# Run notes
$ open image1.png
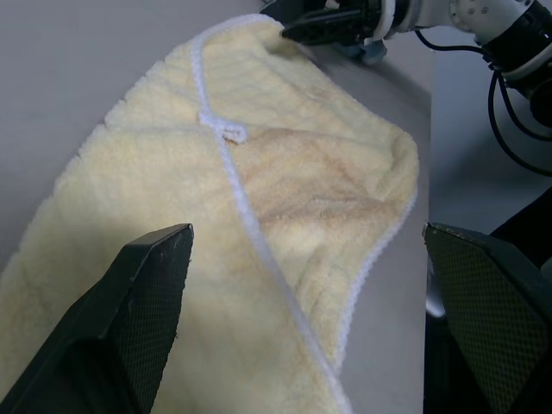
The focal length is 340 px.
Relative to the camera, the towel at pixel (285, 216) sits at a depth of 19.6 cm.
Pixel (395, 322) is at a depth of 18.4 cm.
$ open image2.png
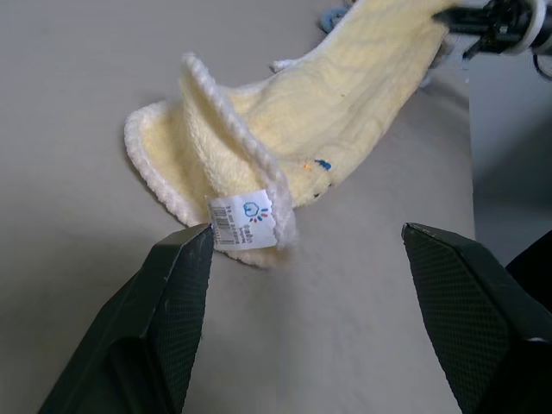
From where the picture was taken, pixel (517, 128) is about 84.3 cm away.
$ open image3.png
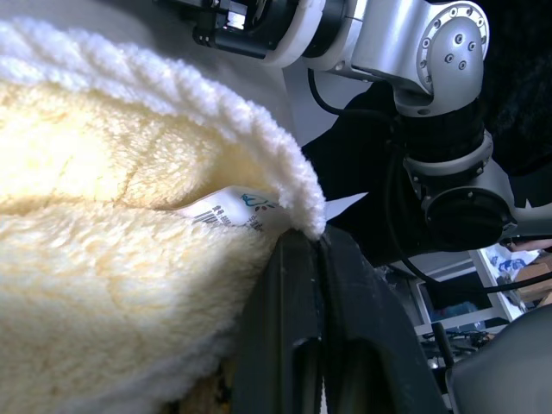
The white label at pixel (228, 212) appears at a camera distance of 8.8 cm.
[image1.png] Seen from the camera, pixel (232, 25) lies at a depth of 30.6 cm.
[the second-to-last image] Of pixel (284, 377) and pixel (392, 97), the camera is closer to pixel (284, 377).
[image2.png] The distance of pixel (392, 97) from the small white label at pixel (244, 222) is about 22.7 cm.
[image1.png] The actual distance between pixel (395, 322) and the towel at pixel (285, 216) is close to 8.4 cm.
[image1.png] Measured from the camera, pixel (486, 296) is 7.2 cm away.
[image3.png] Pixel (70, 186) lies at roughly 8.2 cm from the camera.
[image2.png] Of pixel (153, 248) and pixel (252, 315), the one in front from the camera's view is pixel (153, 248).
